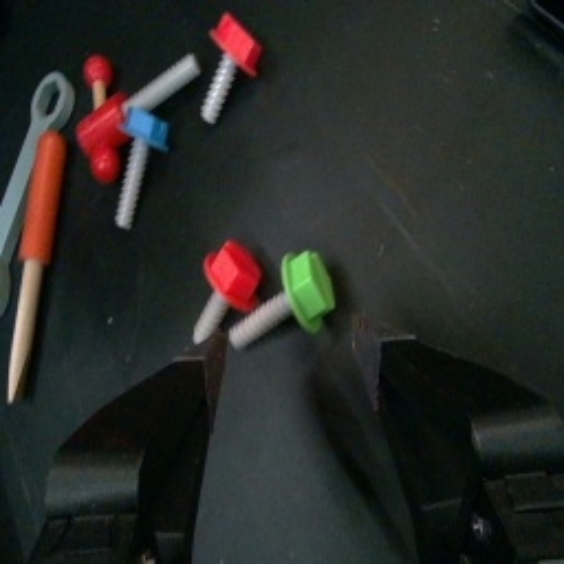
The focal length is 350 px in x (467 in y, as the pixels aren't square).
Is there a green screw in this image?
yes
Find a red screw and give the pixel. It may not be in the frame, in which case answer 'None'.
(230, 274)
